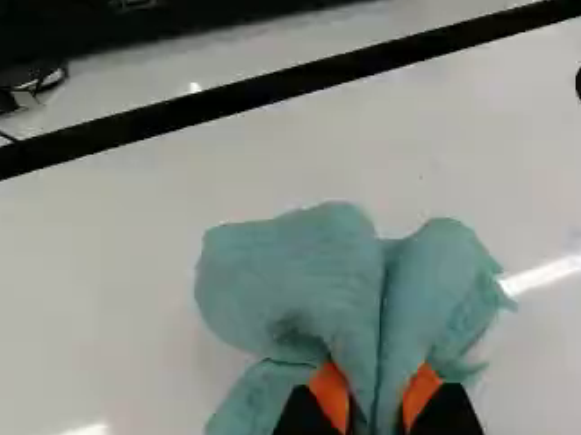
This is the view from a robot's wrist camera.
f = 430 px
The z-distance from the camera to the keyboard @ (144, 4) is 15.3 inches.
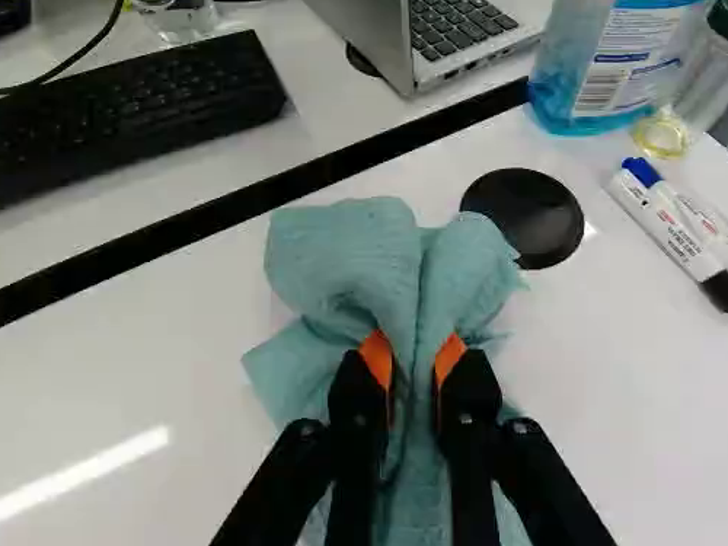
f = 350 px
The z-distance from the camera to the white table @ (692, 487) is 6.1 inches.
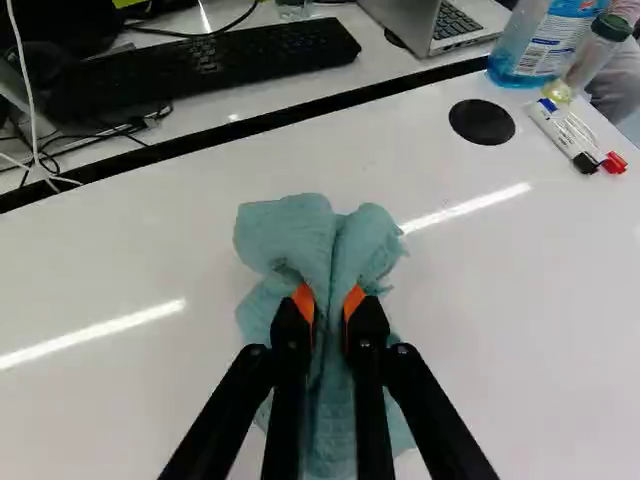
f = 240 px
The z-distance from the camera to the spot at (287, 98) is 13.7 inches.
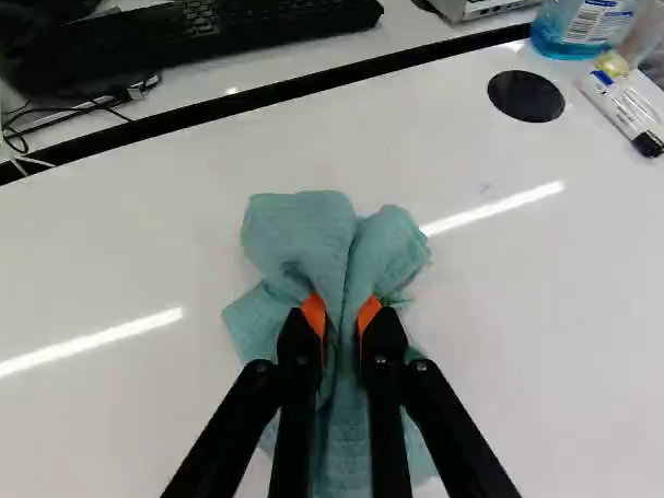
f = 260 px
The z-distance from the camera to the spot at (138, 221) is 10.0 inches.
